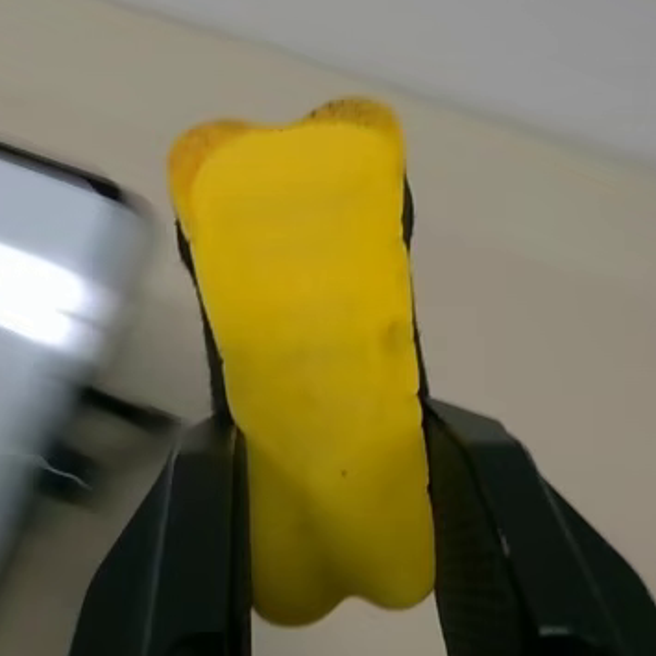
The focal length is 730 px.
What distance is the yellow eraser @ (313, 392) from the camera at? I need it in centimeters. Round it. 9 centimeters
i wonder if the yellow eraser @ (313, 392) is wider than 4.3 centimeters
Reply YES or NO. NO
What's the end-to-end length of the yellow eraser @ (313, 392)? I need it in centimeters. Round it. 6 centimeters
